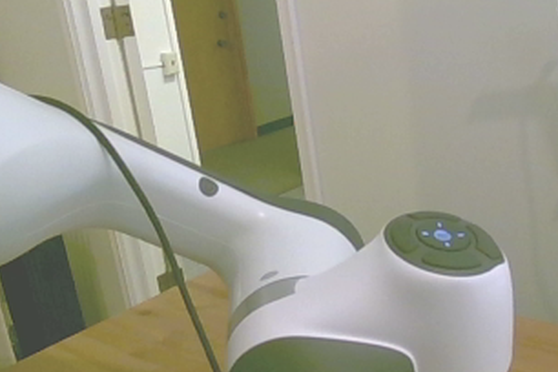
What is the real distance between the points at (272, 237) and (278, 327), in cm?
9.2
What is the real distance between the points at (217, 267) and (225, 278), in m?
0.01
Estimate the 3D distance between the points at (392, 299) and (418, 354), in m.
0.04
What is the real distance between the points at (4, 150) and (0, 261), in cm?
6.6
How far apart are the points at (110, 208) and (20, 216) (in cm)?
9.4
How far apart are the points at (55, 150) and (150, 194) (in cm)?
9.4
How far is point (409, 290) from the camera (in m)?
0.39
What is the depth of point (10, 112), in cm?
35.7
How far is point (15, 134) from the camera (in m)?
0.35
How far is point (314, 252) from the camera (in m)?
0.46
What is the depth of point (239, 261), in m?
0.49
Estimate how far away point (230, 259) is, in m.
0.50
